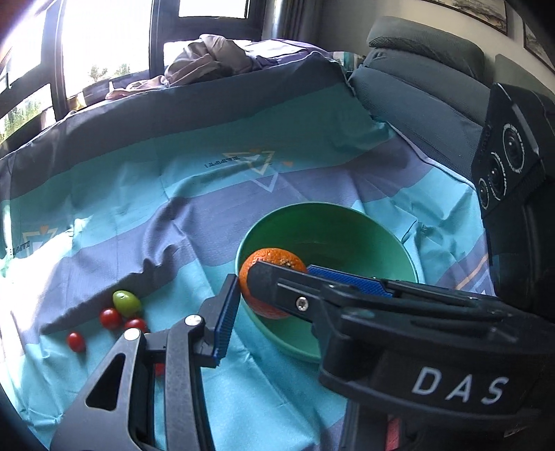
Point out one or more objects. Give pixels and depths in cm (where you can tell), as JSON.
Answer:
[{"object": "green olive-shaped fruit", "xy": [126, 301], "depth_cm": 20.4}, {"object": "grey sofa", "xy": [426, 79], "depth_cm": 51.9}, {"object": "bowl", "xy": [333, 218], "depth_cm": 29.0}, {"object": "held orange", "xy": [268, 256]}]

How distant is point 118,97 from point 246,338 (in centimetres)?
65.8

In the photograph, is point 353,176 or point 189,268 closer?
point 189,268

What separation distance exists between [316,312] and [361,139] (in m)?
0.62

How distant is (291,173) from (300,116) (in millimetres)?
217

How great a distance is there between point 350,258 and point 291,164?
0.31 meters

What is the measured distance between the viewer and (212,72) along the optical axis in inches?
17.50

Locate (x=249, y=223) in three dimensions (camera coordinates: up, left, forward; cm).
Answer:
(0.5, 4.8, 35.2)

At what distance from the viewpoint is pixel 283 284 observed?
0.08 m

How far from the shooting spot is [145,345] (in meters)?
0.06

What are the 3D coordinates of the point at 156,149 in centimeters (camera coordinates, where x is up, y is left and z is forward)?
(19.2, 30.0, 43.8)

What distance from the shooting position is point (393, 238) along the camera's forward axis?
0.25 meters

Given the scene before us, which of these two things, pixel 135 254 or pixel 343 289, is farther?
pixel 135 254

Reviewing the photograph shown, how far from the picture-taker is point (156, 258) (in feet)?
0.82

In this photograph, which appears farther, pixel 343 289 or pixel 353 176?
pixel 353 176

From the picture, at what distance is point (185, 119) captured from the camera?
472 millimetres

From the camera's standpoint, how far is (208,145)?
1.669ft

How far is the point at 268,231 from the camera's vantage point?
263mm
